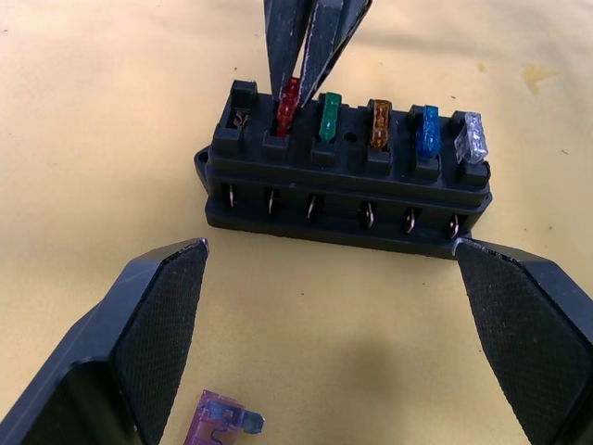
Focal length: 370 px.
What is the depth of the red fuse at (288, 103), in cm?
12.1
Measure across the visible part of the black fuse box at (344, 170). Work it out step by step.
Actual size ~ 4.9 cm
Edge pixels: (334, 242), (353, 107)
Size in the image = sqrt((353 - 334)**2 + (242 - 107)**2) = 136 px
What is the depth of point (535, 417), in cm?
6.6
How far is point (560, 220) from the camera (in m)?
0.144
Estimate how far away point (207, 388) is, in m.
0.105
